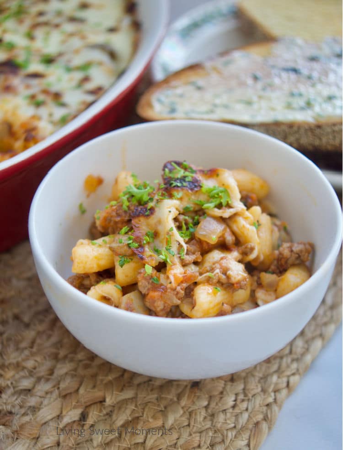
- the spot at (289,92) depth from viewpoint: 0.422 m
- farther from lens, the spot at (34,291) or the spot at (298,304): The spot at (34,291)
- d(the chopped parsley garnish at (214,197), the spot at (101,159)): 0.063 m
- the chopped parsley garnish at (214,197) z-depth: 0.319 m
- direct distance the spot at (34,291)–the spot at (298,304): 0.140 m
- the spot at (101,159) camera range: 0.354 m
